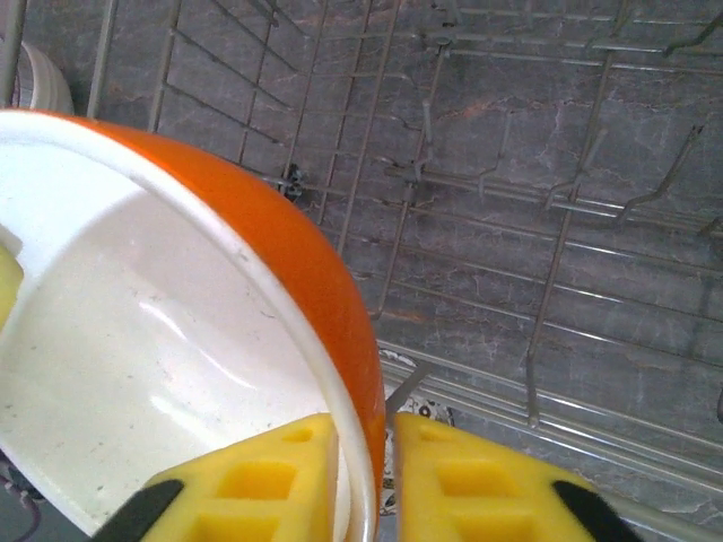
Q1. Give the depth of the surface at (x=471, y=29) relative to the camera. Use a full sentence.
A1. From the viewpoint of this photo, the surface at (x=471, y=29) is 34.2 centimetres away.

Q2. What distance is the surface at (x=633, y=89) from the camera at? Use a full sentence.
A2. The distance from the camera to the surface at (x=633, y=89) is 30.4 centimetres.

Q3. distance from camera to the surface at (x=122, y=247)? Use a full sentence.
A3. The range from the camera to the surface at (x=122, y=247) is 12.0 centimetres.

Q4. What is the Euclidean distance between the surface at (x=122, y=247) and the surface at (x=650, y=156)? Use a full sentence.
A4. Taking depth into account, the surface at (x=122, y=247) and the surface at (x=650, y=156) are 32.5 centimetres apart.

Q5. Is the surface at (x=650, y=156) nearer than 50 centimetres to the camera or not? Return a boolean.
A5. true

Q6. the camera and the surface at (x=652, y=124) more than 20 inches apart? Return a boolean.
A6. false

